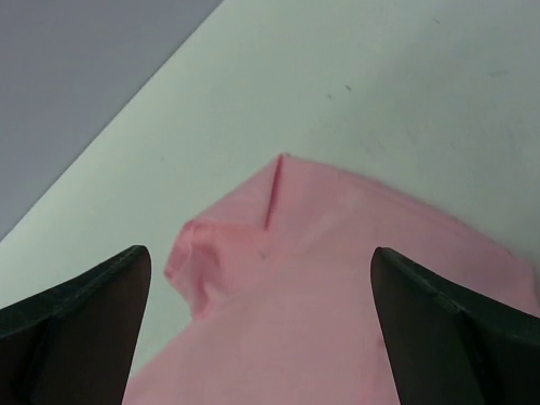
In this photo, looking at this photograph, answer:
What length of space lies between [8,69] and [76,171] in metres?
0.151

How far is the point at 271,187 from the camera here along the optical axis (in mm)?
354

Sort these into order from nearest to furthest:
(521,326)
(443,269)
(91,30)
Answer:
(521,326) < (443,269) < (91,30)

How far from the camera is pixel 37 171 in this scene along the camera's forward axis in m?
0.475

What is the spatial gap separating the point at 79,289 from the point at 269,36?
13.21 inches

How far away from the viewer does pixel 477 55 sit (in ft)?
0.967

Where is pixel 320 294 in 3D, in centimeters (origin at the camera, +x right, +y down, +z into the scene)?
(3.7, 6.9, 32.0)

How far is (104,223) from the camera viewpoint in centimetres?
45.0

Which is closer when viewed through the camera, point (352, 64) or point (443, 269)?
point (443, 269)

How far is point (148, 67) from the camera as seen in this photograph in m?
0.439

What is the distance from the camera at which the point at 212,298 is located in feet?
1.198

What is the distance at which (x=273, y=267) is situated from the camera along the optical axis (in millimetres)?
343

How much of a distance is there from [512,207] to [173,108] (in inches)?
12.33

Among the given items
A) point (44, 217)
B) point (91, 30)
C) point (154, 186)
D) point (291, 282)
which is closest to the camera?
point (291, 282)

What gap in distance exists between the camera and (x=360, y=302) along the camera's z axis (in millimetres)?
304

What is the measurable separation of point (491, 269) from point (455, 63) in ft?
0.475

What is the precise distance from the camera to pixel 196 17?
42.0 cm

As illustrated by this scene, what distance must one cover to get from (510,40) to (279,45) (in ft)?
0.595

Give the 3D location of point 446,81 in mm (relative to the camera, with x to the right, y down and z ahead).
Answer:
(125, -86, 302)

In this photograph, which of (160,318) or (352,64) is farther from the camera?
(160,318)

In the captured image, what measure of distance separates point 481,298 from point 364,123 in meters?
0.247

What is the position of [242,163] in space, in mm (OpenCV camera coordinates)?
(-24, -34, 376)

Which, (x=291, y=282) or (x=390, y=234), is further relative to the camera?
(x=291, y=282)
